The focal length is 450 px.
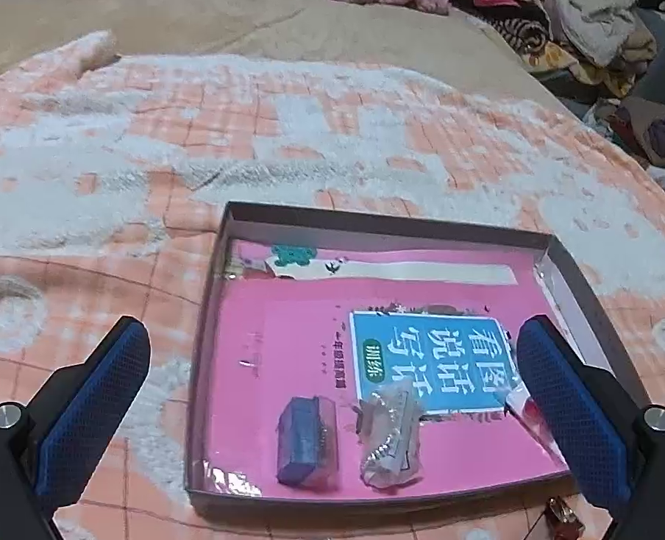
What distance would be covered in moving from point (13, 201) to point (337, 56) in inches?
25.15

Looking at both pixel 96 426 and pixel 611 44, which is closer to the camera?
pixel 96 426

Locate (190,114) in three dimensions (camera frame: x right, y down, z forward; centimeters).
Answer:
(-17.1, -18.3, 50.2)

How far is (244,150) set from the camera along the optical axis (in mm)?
469

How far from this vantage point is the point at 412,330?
327 millimetres

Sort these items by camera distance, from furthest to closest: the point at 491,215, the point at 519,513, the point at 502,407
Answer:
the point at 491,215, the point at 502,407, the point at 519,513

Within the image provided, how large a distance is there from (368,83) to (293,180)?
1.059ft

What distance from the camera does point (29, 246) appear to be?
12.05 inches

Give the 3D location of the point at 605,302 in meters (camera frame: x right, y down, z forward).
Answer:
(0.269, 0.042, 0.391)

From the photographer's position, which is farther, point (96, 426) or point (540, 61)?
point (540, 61)

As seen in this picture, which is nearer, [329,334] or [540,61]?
[329,334]

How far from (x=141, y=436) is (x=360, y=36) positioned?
3.028 feet

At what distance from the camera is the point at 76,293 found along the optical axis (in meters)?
0.283

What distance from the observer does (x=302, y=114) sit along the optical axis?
562mm

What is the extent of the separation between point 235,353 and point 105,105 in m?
0.380

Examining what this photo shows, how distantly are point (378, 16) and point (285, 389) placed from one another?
3.710 feet

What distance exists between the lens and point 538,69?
1.431 m

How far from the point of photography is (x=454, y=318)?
1.129 feet

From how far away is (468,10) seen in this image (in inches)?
57.60

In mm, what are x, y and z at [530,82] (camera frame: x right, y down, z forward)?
(466, -423, 919)

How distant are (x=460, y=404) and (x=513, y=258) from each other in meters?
0.176

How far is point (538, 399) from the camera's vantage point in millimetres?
102

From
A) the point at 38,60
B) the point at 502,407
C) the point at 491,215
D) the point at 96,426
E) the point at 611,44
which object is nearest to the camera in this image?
the point at 96,426
